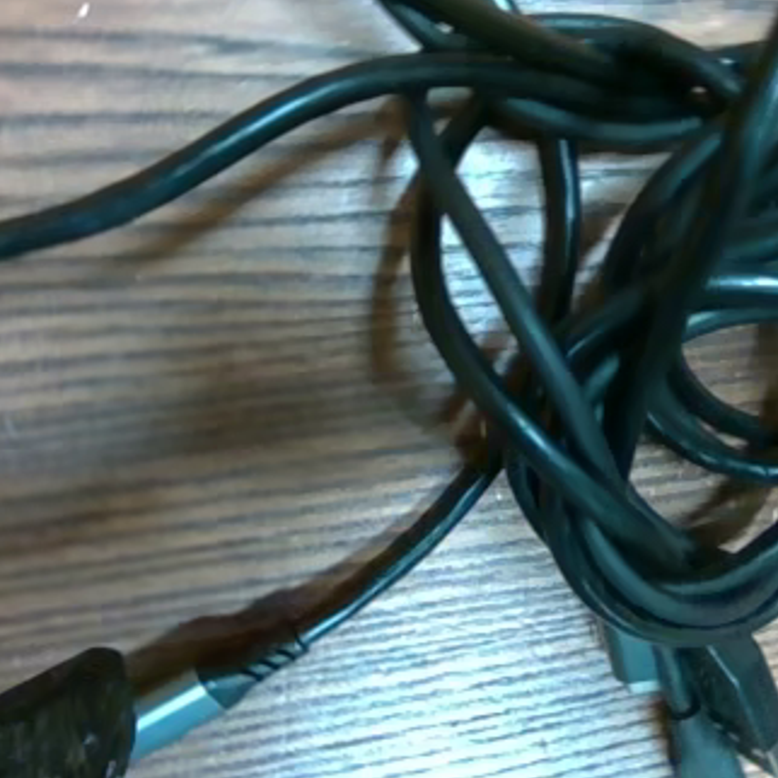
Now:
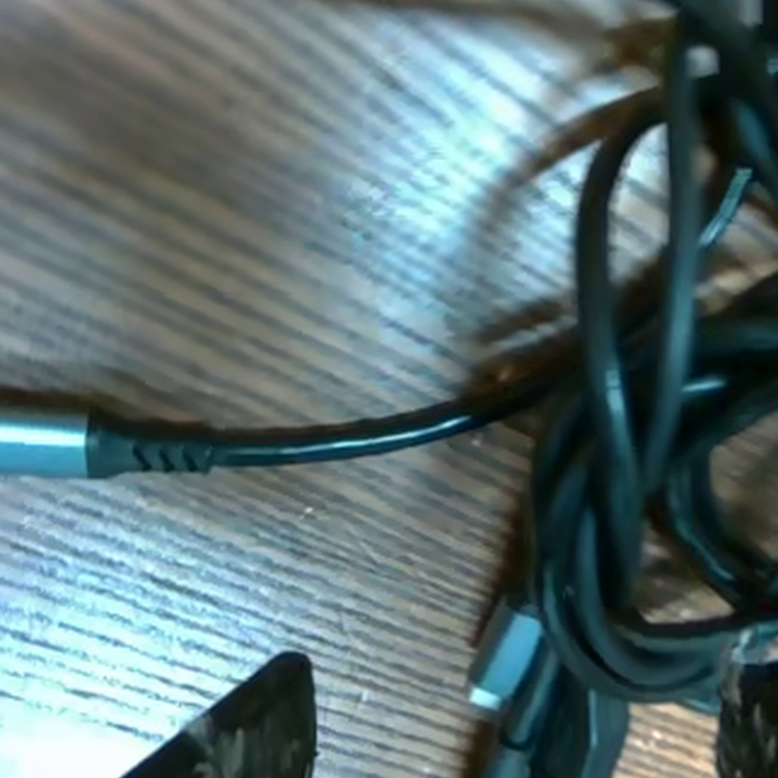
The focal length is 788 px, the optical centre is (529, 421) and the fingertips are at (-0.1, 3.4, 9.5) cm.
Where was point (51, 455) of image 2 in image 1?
[189, 712]
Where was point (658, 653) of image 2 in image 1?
[741, 586]
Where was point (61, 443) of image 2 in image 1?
[190, 700]
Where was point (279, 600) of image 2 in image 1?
[430, 707]
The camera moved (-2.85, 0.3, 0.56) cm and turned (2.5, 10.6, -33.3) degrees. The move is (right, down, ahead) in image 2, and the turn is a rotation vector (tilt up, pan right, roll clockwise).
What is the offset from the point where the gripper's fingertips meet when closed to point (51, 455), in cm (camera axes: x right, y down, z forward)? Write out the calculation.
In image 1: (189, 712)
Lens distortion: small
Corrected for the turn = (189, 712) rotated by (-2.5, -10.6, 33.3) degrees = (-135, 475)
Shift in x = -135 − 51 = -186 px
Pixels from centre = -135 − 529 = -664 px
Depth = (focal length × move right − pixels from centre × move ahead) / shift = (788 × (-2.85) − (-664) × 0.56) / (-186) = (-2245.8 − (-371.84)) / (-186) = -1873.96 / (-186) = 10.1 cm
Right of the camera = (x − centre x) × depth / focal length = (51 − 529) × 10.1 / 788 = -6.1 cm
Down from the camera = (y − centre y) × depth / focal length = (455 − 421) × 10.1 / 788 = 0.4 cm
From the fingertips = (right, down, depth) − fingertips = (-6.1, 0.4, 10.1) − (-0.1, 3.4, 9.5) = (-6.0, -3.0, 0.6) cm
Between the fingers? no
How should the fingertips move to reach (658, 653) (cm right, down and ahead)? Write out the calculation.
In image 1: (741, 586)
Lens distortion: small
Corrected for the turn = (741, 586) rotated by (-2.5, -10.6, 33.3) degrees = (467, 665)
Shift in x = 467 − 658 = -191 px
Pixels from centre = 467 − 529 = -62 px
Depth = (focal length × move right − pixels from centre × move ahead) / shift = (788 × (-2.85) − (-62) × 0.56) / (-191) = (-2245.8 − (-34.72)) / (-191) = -2211.08 / (-191) = 11.6 cm
Right of the camera = (x − centre x) × depth / focal length = (658 − 529) × 11.6 / 788 = 1.9 cm
Down from the camera = (y − centre y) × depth / focal length = (653 − 421) × 11.6 / 788 = 3.4 cm
From the fingertips = (right, down, depth) − fingertips = (1.9, 3.4, 11.6) − (-0.1, 3.4, 9.5) = (2.0, 0.0, 2.1) cm
Between the fingers? no
